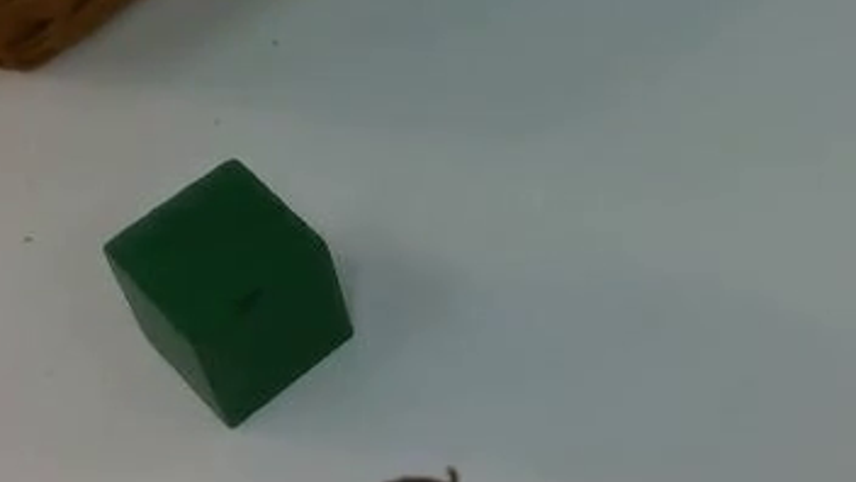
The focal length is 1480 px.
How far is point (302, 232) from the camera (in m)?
0.434
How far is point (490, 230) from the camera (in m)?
0.492
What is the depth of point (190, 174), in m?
0.517
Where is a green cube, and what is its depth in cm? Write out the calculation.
Position in the image: (232, 286)
Opposite edges: (169, 200), (301, 376)
Span in pixels = sqrt((301 - 169)^2 + (376 - 200)^2) = 220 px
True span: about 6.7 cm
Depth = focal length * true span / span in pixels = 1480 * 6.7 / 220 = 45.1 cm
